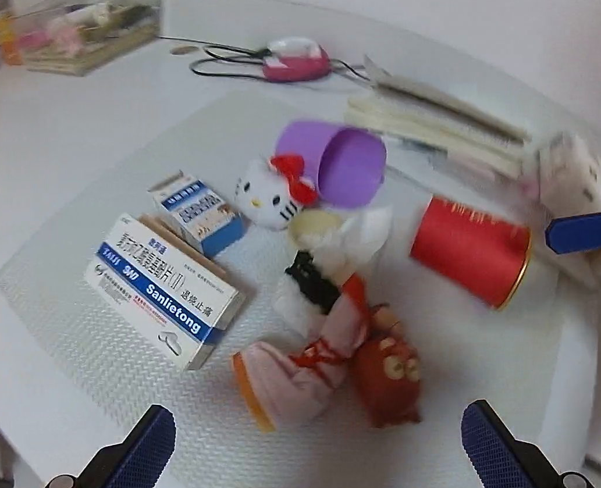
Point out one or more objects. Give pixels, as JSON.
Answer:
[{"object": "worktop", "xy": [27, 145]}]

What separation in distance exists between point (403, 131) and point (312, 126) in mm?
130

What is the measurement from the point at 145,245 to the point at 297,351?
0.366 feet

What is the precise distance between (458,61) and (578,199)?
223 mm

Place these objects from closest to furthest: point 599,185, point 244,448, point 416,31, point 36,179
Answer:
point 244,448 < point 599,185 < point 36,179 < point 416,31

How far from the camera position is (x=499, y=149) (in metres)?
0.298

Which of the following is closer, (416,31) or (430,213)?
(430,213)

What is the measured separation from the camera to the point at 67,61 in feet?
1.501

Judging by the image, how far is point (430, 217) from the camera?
0.700 feet

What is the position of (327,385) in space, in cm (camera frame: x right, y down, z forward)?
(1.3, 6.9, 16.4)

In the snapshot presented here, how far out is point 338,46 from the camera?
1.446ft

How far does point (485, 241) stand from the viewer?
196 millimetres

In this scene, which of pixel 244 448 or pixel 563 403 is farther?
pixel 563 403

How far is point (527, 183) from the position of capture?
0.302m

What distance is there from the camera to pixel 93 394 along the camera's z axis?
175 millimetres

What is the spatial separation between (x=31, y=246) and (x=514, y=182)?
0.441 m

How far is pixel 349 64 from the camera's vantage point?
1.479 feet

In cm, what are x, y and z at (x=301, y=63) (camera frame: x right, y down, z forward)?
(-0.1, -23.9, 42.4)
